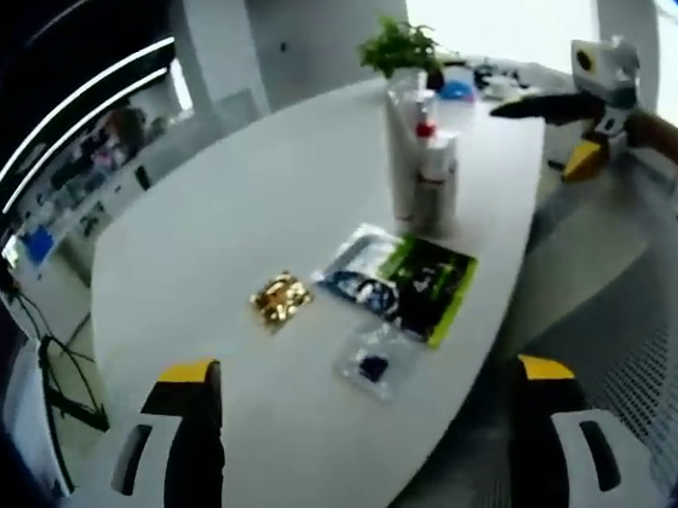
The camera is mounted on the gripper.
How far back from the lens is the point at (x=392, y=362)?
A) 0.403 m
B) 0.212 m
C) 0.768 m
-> B
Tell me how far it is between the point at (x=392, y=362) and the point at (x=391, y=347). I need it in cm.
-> 1.5 cm
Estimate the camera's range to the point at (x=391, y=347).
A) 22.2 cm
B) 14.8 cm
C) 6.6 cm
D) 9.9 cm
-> A
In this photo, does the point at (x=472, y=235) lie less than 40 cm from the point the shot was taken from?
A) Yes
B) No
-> A
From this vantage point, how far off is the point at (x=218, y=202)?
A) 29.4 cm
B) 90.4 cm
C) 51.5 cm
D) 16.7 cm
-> C
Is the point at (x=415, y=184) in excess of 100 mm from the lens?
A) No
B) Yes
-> B
